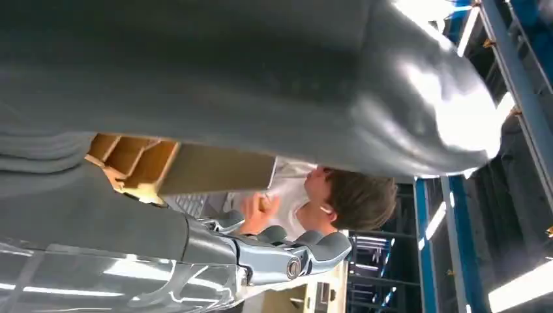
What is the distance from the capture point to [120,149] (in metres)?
0.35
